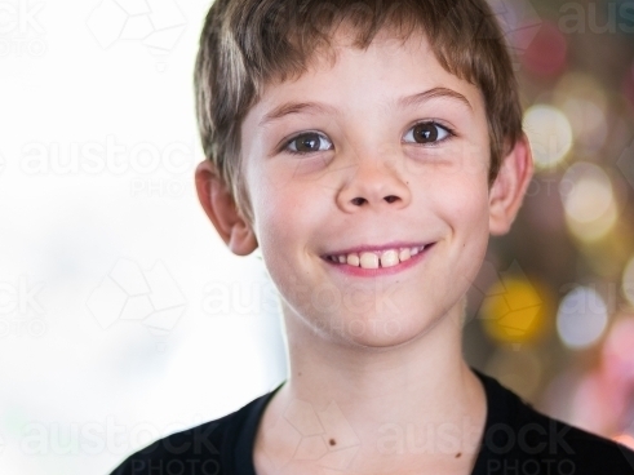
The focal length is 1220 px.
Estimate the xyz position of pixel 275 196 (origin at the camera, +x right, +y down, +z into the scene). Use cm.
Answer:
(-4, -4, 111)

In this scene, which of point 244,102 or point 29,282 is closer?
point 244,102

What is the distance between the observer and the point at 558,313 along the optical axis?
2.78 metres

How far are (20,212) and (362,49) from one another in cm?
246

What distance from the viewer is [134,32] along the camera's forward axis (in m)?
3.41

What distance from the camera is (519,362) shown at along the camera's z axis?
9.25 ft

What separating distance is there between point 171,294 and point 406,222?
2.47 m

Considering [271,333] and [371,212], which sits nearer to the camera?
[371,212]

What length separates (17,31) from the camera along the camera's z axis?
333 cm

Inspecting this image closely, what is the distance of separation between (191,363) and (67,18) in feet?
3.41

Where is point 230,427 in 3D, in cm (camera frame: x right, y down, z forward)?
(-9, 19, 122)

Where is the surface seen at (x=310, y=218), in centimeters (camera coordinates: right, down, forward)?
(-1, -2, 109)

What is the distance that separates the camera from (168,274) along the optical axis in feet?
11.5

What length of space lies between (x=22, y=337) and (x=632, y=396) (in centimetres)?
170

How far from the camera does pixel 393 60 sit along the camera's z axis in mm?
1097

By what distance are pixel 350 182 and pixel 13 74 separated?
96.7 inches

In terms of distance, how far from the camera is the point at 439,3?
1144mm

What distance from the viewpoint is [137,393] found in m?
3.45

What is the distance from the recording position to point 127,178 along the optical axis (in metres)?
3.46

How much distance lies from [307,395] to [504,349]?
1799 mm

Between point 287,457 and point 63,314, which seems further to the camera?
point 63,314
